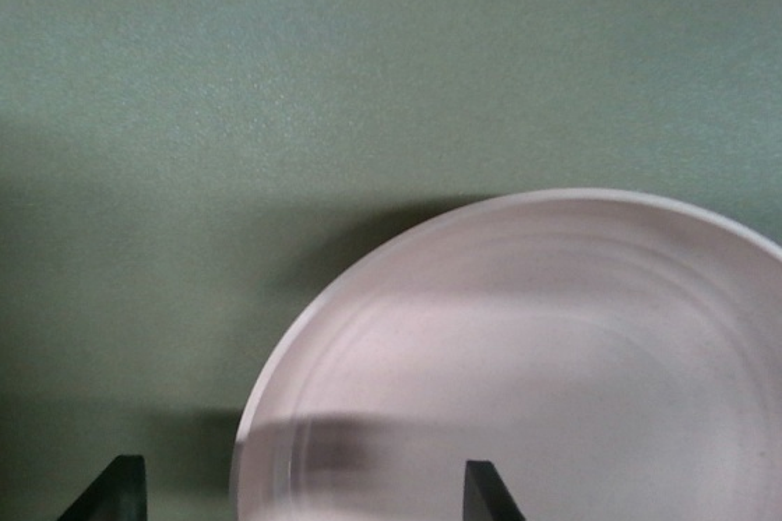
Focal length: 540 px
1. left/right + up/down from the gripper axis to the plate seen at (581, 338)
right by 8.9 centimeters; up by 4.4 centimeters
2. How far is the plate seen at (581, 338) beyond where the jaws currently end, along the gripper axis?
1.5 centimeters
